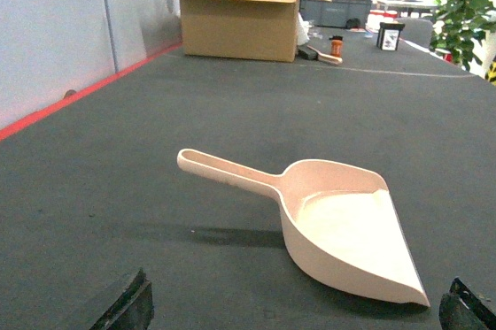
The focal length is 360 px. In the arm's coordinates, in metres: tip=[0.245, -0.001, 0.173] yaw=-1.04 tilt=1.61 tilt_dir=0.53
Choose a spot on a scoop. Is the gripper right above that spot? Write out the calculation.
Scoop: pixel (344, 229)
Where the gripper would land: below the picture
Error right in the picture ≈ 0.086 m
Error up in the picture ≈ 0.309 m
Picture right, in the arm's axes = (cos(yaw), sin(yaw)) = (cos(-1.04), sin(-1.04)) = (0.506, -0.862)
Picture up, in the arm's axes = (-sin(yaw), cos(yaw)) = (0.862, 0.506)
Move = error right × picture right + error up × picture up = 0.086 × (0.506, -0.862) + 0.309 × (0.862, 0.506) = (0.310, 0.082) m
Target = tip + move = (0.245, -0.001) + (0.310, 0.082) = (0.555, 0.081) m
Distance to move = √(0.310² + 0.082²) = 0.321 m
Lined up (within 0.02 m)? 0.321 ≥ 0.02, so no
